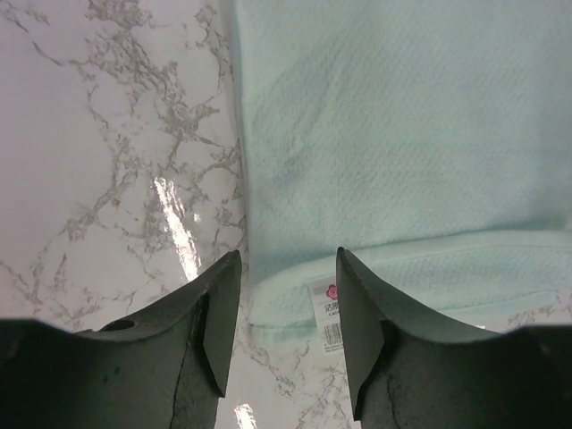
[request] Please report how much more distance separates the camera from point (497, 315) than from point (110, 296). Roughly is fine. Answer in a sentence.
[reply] Point (497, 315) sits 0.05 m further back.
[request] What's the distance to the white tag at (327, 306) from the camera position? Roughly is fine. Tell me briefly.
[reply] About 0.23 m.
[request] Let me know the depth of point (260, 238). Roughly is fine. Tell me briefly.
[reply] Roughly 0.23 m from the viewpoint.
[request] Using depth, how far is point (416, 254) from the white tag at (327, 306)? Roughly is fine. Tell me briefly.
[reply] Somewhere around 0.07 m.
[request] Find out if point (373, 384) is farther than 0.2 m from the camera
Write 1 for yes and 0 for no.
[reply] 0
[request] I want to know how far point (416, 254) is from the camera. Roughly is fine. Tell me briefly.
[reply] About 0.25 m from the camera.
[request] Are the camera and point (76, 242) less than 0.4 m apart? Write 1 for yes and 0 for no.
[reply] 1
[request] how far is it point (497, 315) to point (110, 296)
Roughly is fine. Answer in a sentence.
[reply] The distance is about 0.28 m.
